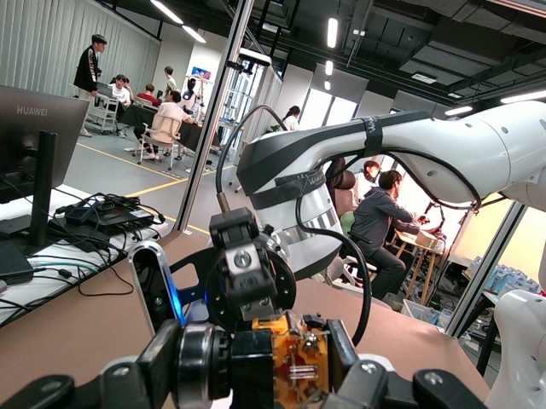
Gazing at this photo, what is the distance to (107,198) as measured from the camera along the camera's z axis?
1.332 metres

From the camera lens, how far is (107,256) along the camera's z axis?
106.7cm

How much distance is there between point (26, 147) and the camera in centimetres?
94.3

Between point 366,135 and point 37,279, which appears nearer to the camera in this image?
point 366,135

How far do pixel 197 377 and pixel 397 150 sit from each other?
14.95 inches

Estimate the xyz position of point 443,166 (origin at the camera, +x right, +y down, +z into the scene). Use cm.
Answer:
(20.9, -5.2, 41.1)

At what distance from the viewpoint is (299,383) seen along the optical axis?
0.425 feet

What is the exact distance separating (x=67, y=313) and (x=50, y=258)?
262 mm

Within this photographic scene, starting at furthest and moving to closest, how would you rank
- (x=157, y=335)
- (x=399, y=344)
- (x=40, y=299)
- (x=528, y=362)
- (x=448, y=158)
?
1. (x=399, y=344)
2. (x=40, y=299)
3. (x=528, y=362)
4. (x=448, y=158)
5. (x=157, y=335)

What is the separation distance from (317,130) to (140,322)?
2.199ft

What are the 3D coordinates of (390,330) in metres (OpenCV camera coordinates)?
(0.424, 0.454, 1.220)

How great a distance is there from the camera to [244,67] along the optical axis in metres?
1.265

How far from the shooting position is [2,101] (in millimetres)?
811

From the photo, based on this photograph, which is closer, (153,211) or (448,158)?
(448,158)

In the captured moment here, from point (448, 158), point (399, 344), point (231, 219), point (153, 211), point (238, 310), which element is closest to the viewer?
point (238, 310)

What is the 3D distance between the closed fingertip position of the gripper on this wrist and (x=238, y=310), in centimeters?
10.3

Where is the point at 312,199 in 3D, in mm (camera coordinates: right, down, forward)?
(48, -11, 434)

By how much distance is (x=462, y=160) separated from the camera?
0.405 metres

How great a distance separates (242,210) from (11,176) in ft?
3.153

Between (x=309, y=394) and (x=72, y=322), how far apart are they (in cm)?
79.7

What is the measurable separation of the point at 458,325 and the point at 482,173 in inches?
44.33

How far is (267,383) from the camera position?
0.126 m

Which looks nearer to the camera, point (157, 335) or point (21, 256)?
point (157, 335)

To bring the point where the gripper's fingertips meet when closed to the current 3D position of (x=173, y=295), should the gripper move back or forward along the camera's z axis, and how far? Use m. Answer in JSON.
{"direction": "forward", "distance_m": 0.087}

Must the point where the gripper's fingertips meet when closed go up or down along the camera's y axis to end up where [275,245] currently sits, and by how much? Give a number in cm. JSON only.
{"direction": "up", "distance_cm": 2.7}

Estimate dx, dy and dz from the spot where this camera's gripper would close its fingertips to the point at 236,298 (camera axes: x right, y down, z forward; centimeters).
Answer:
(-1.9, 0.6, 8.5)

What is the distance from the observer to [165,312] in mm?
249
